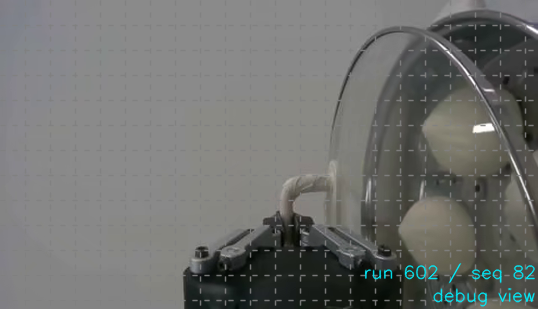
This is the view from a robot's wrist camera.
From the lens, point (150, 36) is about 19.8 inches away.
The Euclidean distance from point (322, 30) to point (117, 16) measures 14.9 inches.
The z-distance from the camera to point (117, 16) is 19.9 inches.
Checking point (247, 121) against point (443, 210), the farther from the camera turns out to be point (247, 121).
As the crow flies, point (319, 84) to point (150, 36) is 12.7 inches.
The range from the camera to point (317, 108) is 19.7 inches.
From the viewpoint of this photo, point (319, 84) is 19.7 inches away.
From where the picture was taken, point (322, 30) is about 19.9 inches away.
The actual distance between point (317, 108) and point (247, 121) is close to 5.1 inches.
